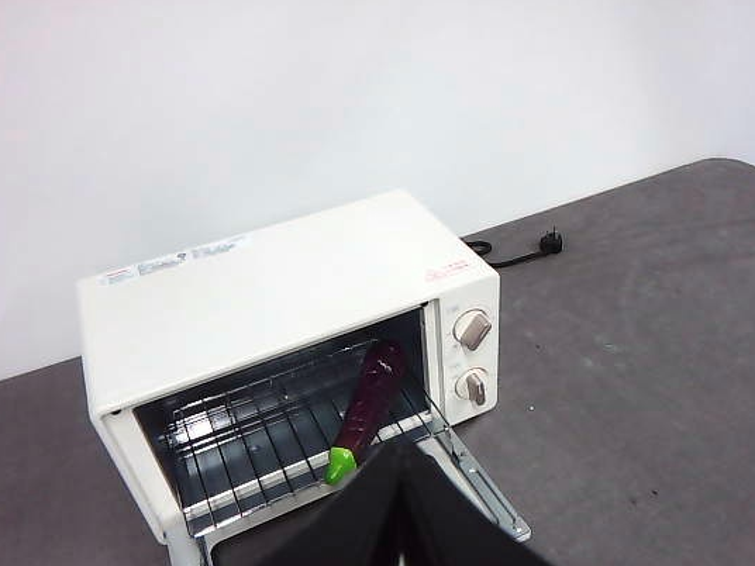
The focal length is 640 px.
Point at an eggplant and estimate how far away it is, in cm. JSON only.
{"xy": [368, 410], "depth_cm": 59.6}
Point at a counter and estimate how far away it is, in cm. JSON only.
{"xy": [672, 361], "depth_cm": 76.5}
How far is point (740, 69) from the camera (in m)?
1.072
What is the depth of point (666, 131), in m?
1.087
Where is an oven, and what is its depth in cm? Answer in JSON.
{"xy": [292, 348], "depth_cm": 52.1}
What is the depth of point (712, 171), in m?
1.118
